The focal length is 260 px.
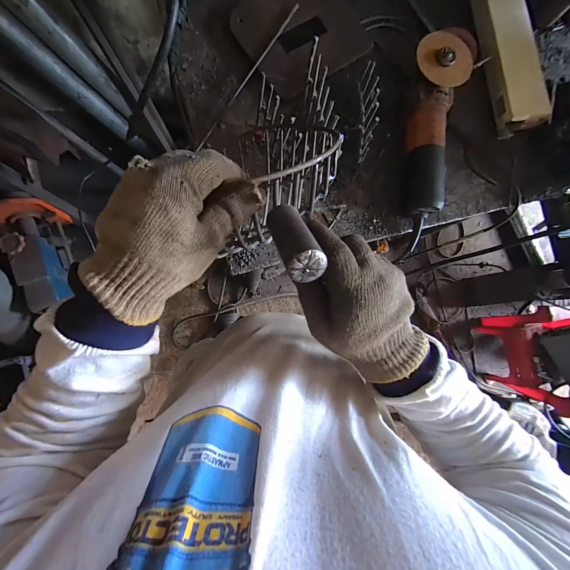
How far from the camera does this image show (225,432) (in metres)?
0.193

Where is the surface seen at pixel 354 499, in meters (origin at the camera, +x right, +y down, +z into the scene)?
(0.046, 0.141, 0.172)

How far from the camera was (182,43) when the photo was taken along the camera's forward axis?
449 mm

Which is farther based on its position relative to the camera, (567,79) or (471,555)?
(567,79)

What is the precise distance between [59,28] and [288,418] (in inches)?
45.80

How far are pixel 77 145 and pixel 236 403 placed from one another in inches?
45.93

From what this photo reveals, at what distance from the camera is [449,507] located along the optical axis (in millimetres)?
177

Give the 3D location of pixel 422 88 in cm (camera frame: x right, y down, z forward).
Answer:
(23.0, -32.8, 44.0)

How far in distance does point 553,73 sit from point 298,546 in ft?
2.937

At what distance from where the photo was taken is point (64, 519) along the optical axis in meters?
0.145

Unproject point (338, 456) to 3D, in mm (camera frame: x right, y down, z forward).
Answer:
(42, 134, 206)

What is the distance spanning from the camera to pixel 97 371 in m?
0.203

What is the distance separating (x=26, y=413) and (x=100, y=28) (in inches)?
41.10

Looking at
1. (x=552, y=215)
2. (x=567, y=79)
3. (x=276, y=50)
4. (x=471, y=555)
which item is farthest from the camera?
(x=552, y=215)

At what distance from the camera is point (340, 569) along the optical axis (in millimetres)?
141

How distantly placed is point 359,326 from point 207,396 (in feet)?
0.455

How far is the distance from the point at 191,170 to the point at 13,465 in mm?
252

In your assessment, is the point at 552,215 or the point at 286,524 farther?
the point at 552,215

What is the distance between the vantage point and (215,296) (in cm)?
126.0

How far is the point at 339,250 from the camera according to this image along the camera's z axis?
0.211m

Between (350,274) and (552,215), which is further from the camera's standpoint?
(552,215)

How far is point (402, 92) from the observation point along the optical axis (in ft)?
1.580

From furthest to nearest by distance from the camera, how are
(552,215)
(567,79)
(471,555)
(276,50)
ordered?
(552,215) → (567,79) → (276,50) → (471,555)
